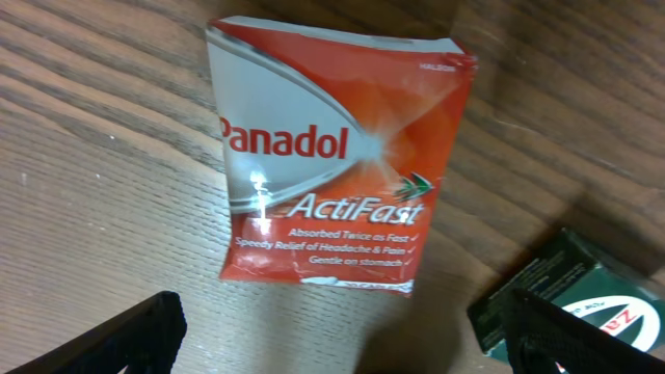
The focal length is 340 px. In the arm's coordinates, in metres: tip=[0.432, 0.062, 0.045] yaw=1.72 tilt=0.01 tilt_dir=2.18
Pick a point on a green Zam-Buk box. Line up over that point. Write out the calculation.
Green Zam-Buk box: pixel (574, 275)
Spot straight below the gripper: (332, 262)
Gap right in the image ≈ 0.098 m
Gap up in the image ≈ -0.019 m
Image right, in the arm's axes = (cos(yaw), sin(yaw)) = (cos(1.72), sin(1.72)) = (-0.149, 0.989)
Image up, in the arm's axes = (-sin(yaw), cos(yaw)) = (-0.989, -0.149)
Move = gap right * image right + gap up * image up = 0.098 * (-0.149, 0.989) + (-0.019) * (-0.989, -0.149) = (0.004, 0.100) m
New position = tip + move = (0.432, 0.062) + (0.004, 0.100) = (0.436, 0.162) m
Length of the move = sqrt(0.004^2 + 0.100^2) = 0.100 m
Already lined up (within 0.02 m)? 0.100 >= 0.02, so no
